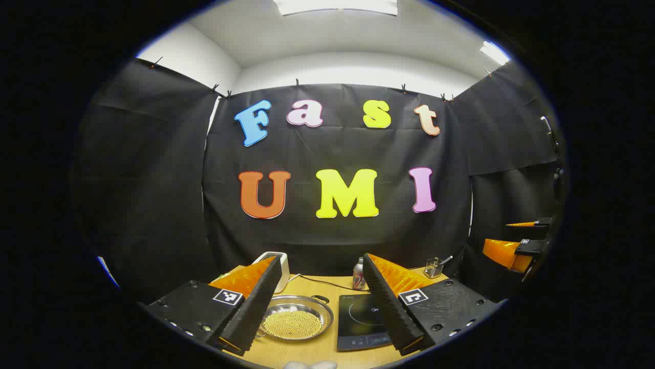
The depth of the spot at pixel 372,206 is 90.2 centimeters.
The distance from the camera to the spot at pixel 326,140 comes out to 93.6 centimeters.
Along the camera's viewing axis, the spot at pixel 357,192 is 90.9 centimeters out.
